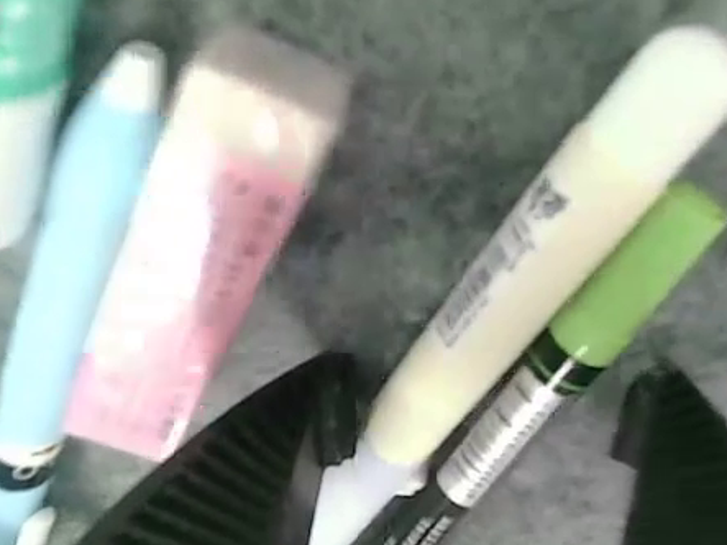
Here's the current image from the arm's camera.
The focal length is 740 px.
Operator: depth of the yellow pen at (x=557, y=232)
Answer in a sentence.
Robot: The yellow pen at (x=557, y=232) lies at roughly 9.2 centimetres from the camera.
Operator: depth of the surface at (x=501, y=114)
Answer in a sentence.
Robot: The surface at (x=501, y=114) lies at roughly 8.7 centimetres from the camera.
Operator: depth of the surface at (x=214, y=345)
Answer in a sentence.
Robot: The surface at (x=214, y=345) lies at roughly 10.6 centimetres from the camera.
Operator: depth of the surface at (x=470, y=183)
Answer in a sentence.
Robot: The surface at (x=470, y=183) lies at roughly 9.4 centimetres from the camera.
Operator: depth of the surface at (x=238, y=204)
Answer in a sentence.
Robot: The surface at (x=238, y=204) lies at roughly 9.1 centimetres from the camera.
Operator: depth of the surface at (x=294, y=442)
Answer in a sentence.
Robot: The surface at (x=294, y=442) lies at roughly 10.6 centimetres from the camera.
